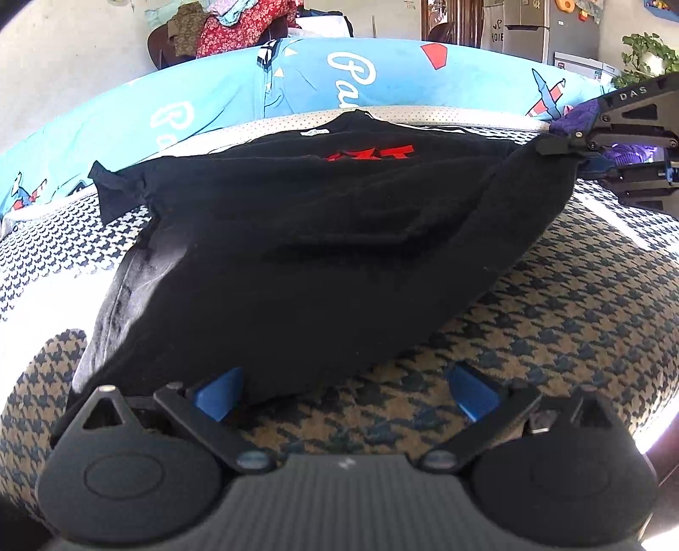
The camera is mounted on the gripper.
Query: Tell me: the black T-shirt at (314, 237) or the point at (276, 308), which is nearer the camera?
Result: the point at (276, 308)
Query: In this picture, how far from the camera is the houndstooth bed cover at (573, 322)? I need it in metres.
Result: roughly 0.179 m
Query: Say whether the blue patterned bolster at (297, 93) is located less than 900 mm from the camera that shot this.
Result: yes
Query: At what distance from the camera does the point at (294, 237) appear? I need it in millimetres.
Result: roughly 236 mm
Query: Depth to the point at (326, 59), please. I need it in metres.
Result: roughly 0.431 m
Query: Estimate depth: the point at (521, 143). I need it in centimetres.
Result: roughly 44.5 cm
